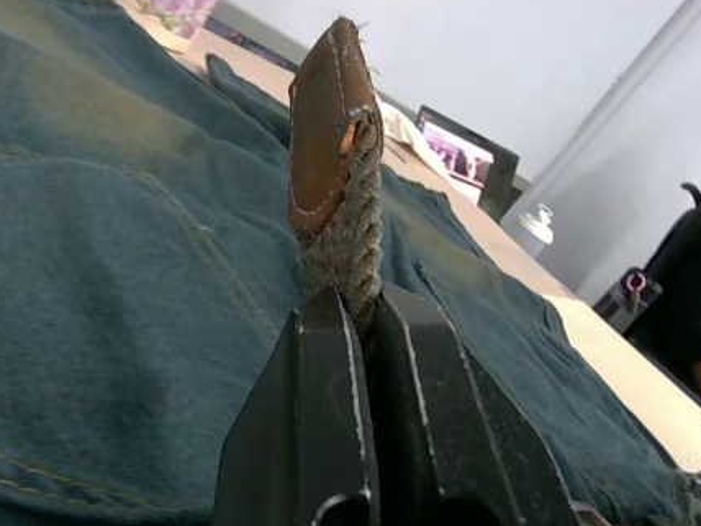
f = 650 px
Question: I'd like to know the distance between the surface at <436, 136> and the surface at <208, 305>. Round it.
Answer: My estimate is 0.71 metres.

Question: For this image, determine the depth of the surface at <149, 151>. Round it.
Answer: 0.29 metres.

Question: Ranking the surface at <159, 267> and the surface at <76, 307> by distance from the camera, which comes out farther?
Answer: The surface at <159, 267>, I'd say.

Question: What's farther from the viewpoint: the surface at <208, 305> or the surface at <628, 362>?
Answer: Looks like the surface at <628, 362>.

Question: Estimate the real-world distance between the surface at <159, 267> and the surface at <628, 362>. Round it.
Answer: Roughly 0.54 metres in a straight line.

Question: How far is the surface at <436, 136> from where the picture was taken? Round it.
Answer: I'd estimate 0.88 metres.

